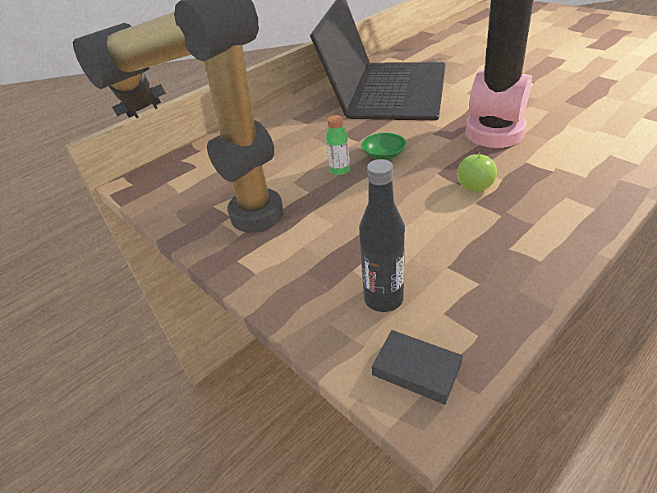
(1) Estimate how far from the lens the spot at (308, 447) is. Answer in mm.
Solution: 1345 mm
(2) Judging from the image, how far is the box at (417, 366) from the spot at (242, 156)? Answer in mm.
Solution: 422 mm
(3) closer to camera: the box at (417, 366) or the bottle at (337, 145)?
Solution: the box
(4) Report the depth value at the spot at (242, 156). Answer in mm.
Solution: 754 mm
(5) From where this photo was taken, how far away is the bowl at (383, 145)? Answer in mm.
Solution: 1025 mm
